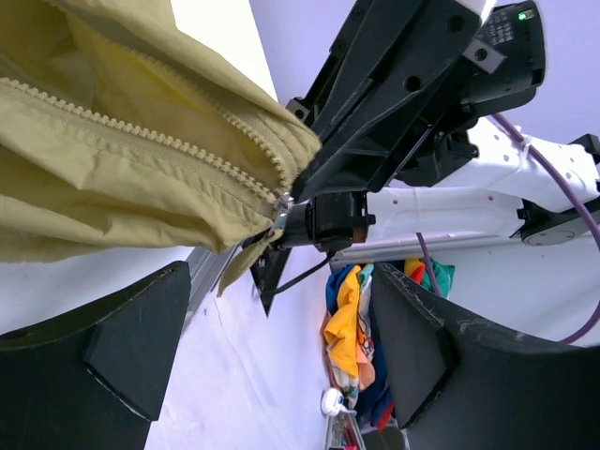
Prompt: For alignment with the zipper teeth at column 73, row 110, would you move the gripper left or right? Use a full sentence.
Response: The side of the gripper that the zipper teeth at column 73, row 110 is on is the left.

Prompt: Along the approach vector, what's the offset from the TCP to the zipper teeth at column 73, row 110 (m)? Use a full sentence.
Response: The along-axis distance from the fingertips to the zipper teeth at column 73, row 110 works out to 0.030 m.

